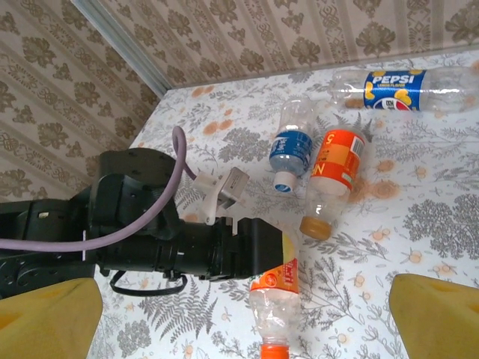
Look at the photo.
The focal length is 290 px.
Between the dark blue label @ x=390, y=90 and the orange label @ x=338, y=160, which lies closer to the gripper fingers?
The orange label.

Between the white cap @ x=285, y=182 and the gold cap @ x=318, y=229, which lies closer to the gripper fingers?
The gold cap.

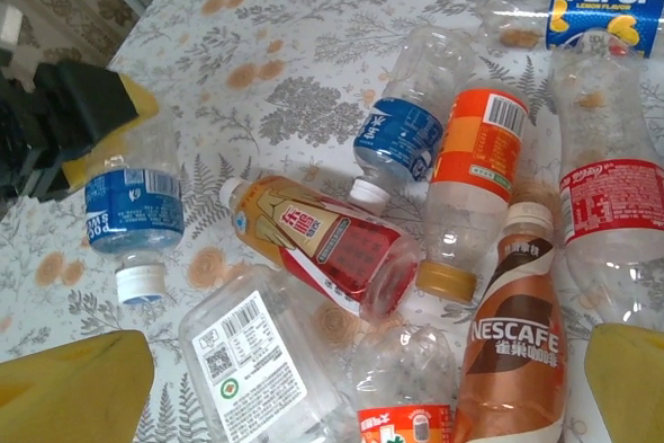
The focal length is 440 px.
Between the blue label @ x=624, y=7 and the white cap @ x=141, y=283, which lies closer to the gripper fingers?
The white cap.

